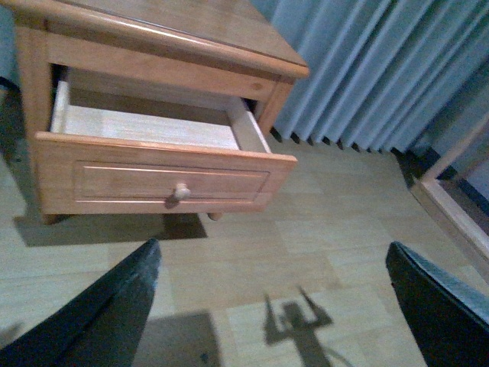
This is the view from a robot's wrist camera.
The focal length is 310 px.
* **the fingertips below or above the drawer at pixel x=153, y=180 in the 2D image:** Below.
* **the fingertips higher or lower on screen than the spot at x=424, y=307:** Higher.
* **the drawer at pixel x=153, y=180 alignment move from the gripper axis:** Left by 140 mm, down by 144 mm.
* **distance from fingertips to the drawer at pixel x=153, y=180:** 374 mm.
